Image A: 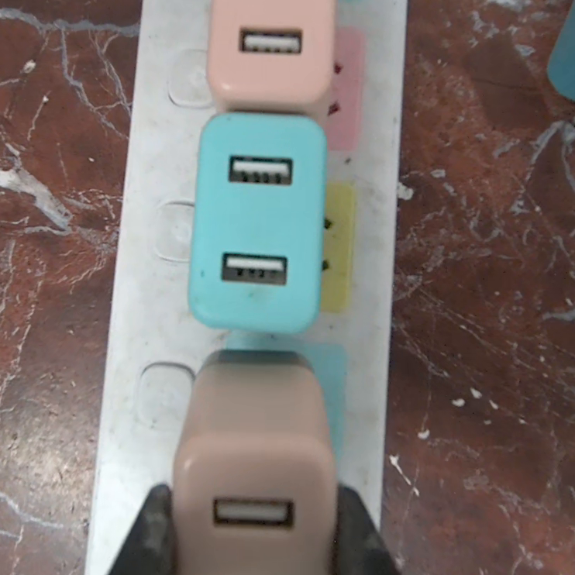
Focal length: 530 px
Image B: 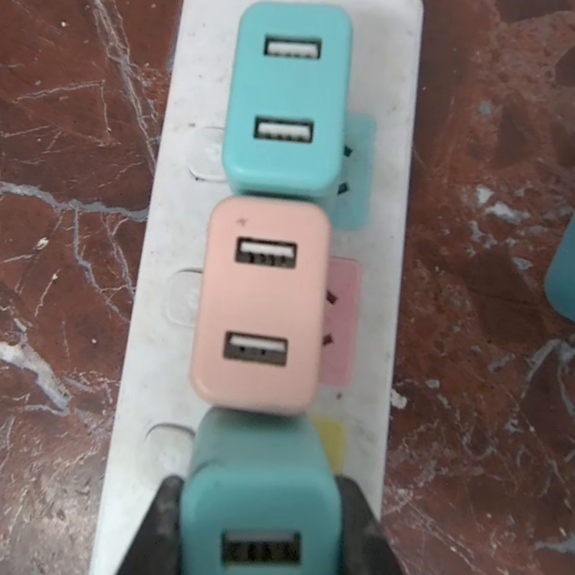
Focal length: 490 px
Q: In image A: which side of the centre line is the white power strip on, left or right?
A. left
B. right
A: A. left
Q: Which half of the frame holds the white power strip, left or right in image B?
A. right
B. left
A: A. right
